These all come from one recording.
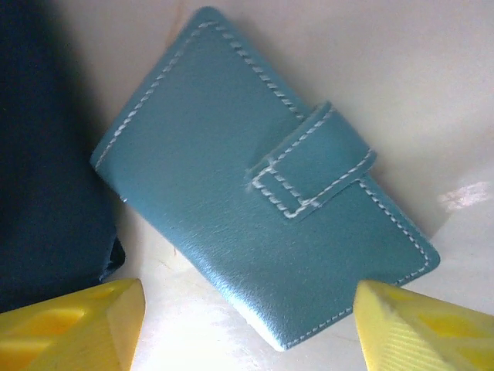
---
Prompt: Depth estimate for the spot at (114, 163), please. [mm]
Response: 106

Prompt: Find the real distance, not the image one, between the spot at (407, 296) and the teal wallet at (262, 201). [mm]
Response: 47

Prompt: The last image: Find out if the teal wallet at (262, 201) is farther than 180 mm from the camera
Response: no

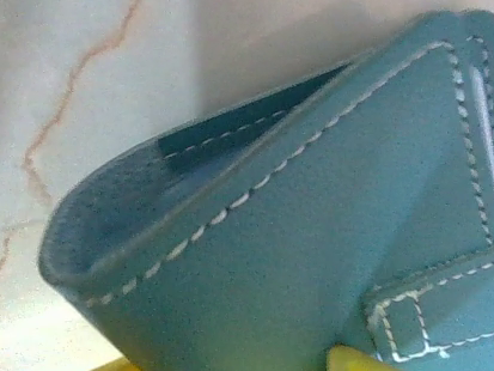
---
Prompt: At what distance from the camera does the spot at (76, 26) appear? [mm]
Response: 75

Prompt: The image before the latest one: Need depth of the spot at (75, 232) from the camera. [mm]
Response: 112

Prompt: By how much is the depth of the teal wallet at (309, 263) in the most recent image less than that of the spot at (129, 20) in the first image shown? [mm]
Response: 26

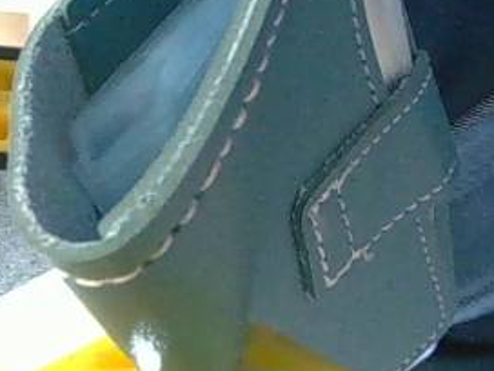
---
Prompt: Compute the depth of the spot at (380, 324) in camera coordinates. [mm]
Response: 125

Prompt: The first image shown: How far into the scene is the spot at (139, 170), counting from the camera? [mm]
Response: 104

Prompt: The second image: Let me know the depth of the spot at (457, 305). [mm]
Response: 90

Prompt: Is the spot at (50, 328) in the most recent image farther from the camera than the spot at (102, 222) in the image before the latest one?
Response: yes

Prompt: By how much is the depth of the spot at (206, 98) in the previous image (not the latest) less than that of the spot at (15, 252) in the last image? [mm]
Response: 106

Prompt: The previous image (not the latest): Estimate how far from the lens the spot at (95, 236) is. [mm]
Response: 72

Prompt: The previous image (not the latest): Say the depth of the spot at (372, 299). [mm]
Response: 85

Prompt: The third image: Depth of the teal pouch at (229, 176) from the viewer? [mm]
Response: 73

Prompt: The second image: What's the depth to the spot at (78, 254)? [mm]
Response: 69

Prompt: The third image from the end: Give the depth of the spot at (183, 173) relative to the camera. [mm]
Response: 99

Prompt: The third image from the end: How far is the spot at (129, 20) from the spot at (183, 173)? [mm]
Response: 56

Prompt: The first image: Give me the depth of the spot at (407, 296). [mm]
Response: 79

